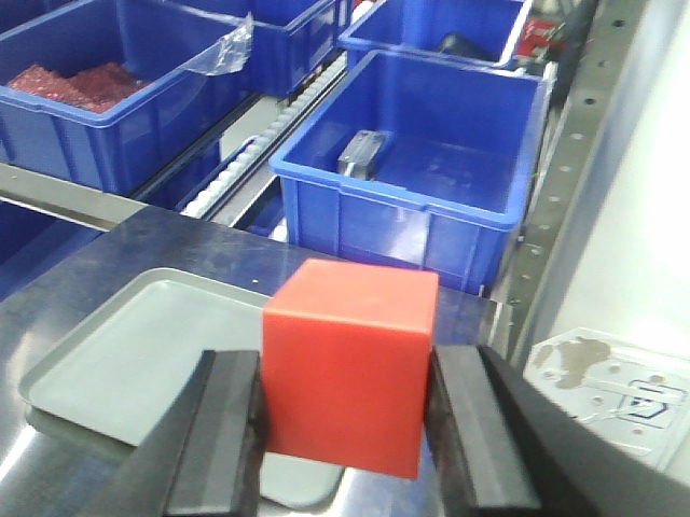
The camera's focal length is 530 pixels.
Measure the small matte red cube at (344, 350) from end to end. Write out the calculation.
Physical size: about 4.9 cm
Edges: (332, 462), (354, 263)
Size in the image = sqrt((354 - 332)^2 + (462 - 263)^2) = 200 px
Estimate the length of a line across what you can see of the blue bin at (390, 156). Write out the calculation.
Physical size: about 34.0 cm
Edges: (295, 133), (527, 191)
Size in the image = sqrt((527 - 295)^2 + (191 - 133)^2) = 239 px
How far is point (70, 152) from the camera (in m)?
0.884
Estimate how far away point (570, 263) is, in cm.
90.7
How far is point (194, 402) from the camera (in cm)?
9.6
